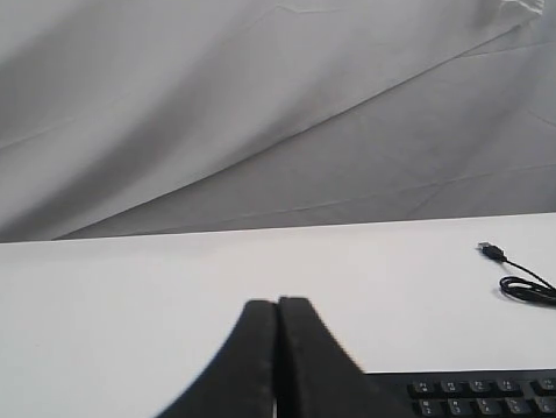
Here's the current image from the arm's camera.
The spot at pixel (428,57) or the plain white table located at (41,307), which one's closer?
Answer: It looks like the plain white table located at (41,307) is nearer.
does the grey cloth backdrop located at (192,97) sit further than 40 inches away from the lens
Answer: no
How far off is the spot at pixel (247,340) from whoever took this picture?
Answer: About 3.8 inches.
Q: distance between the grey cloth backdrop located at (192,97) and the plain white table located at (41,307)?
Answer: Just about 13.2 inches.
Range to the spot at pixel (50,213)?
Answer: Maybe 30.4 inches.
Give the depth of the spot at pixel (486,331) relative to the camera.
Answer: Estimated at 14.1 inches.
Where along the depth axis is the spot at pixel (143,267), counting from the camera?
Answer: Around 18.7 inches.
